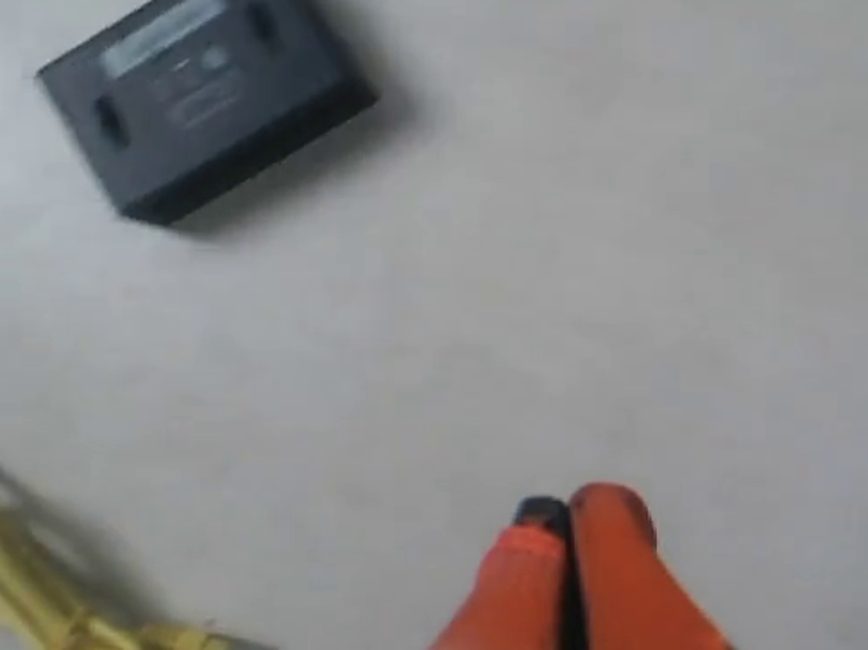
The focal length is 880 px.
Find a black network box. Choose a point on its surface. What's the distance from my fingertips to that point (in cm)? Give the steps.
Where the fingertips would meet: pixel (574, 575), depth ≈ 12.0 cm
Black network box: pixel (204, 79), depth ≈ 25.7 cm
Forward = object depth − fingertip depth = 25.7 − 12.0 = 13.7 cm
Right of the fingertips ≈ -10.5 cm
Down from the fingertips ≈ -10.5 cm
Straight-line distance = √(forward² + right² + down²) = √(13.7² + (-10.5)² + (-10.5)²) = 20.2 cm
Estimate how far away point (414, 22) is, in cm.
27.8
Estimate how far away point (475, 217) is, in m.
0.272
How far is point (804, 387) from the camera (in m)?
0.259
